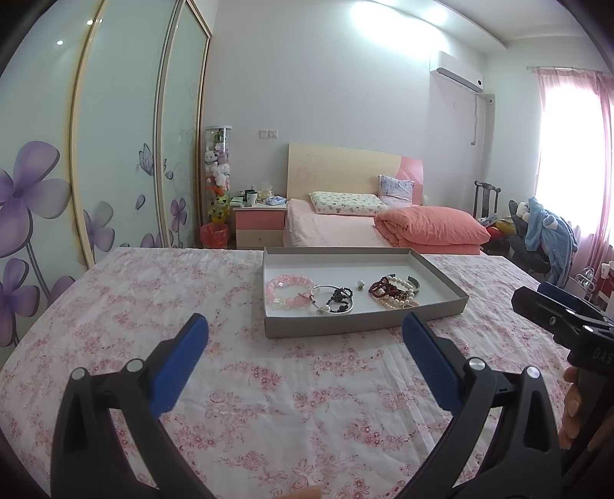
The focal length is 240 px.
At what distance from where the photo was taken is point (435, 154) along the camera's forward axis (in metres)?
2.327

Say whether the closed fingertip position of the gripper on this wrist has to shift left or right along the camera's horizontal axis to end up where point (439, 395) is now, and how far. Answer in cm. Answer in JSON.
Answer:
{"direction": "right", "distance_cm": 5.0}

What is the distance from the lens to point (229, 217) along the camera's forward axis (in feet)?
6.843

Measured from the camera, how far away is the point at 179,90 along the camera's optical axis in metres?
1.288

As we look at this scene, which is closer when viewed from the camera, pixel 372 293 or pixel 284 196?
pixel 372 293

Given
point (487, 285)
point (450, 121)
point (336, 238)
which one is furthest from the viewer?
point (450, 121)

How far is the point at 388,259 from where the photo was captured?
19.45 inches

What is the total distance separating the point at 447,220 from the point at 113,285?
5.187ft

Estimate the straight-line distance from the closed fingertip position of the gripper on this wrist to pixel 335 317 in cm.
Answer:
15.4

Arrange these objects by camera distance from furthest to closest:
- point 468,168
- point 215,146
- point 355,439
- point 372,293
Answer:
point 468,168 > point 215,146 > point 372,293 > point 355,439

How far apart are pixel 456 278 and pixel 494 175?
9.734ft

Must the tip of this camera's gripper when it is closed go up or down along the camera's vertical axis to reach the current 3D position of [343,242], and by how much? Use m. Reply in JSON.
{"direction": "up", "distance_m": 0.081}

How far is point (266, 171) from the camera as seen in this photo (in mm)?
2191

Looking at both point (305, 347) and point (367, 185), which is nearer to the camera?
point (305, 347)

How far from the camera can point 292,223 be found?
1737 millimetres

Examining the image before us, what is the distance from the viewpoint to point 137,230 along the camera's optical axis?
1.091 metres

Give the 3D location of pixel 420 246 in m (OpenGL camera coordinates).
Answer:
(0.667, 0.023, -1.258)

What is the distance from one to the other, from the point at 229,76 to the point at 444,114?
243.8 centimetres

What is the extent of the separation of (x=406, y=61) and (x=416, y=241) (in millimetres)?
2220

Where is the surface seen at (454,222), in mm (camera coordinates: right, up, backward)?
(937, 174, -1264)

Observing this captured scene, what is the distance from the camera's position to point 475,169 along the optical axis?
8.083ft

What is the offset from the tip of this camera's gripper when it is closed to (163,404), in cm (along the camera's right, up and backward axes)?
(-4.9, -1.8, 7.3)

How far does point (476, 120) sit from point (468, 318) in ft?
10.845

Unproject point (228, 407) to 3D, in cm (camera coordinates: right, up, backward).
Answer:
(-7.3, -14.9, -17.9)

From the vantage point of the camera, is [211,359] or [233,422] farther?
[211,359]

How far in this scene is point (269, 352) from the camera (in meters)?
0.255

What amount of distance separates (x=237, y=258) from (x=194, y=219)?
73.48 inches
